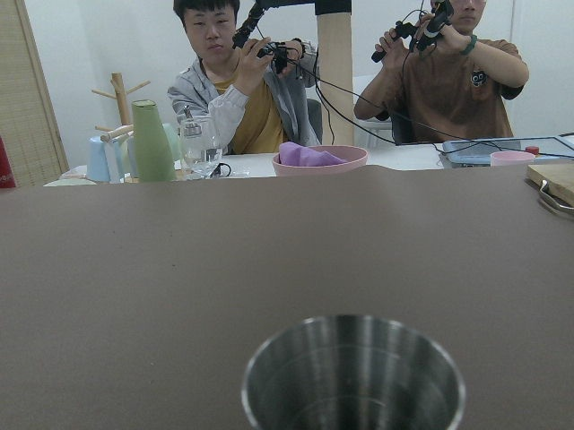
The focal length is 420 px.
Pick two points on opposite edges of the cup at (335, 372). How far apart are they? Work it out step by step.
Physical size ≈ 4.8 cm
Opposite edges: (245, 372), (458, 372)
Size in the image = 458 - 245 = 213 px
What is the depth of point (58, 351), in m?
0.297
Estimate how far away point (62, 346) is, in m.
0.303
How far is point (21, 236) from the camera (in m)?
0.522
